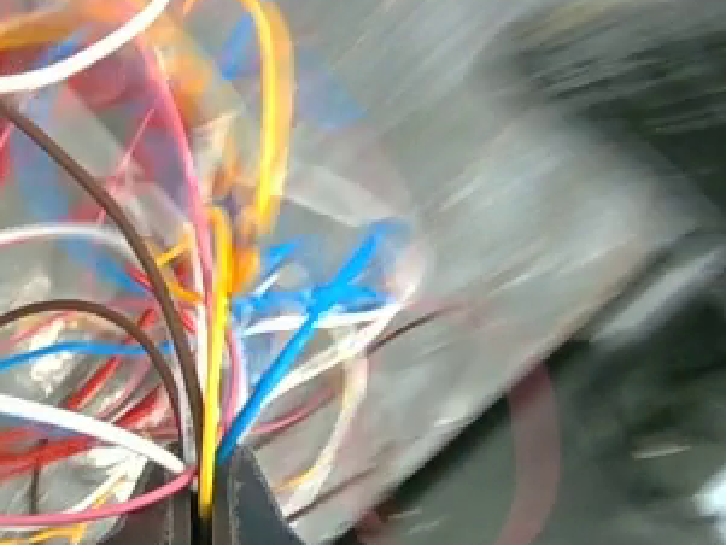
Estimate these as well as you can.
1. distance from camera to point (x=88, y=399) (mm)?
~290 millimeters.
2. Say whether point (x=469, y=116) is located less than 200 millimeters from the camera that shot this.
No.
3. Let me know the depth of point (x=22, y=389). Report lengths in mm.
~282 millimeters.
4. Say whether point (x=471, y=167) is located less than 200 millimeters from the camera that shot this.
No.
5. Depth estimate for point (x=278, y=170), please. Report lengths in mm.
~343 millimeters.
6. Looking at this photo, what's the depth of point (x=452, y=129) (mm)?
~390 millimeters.
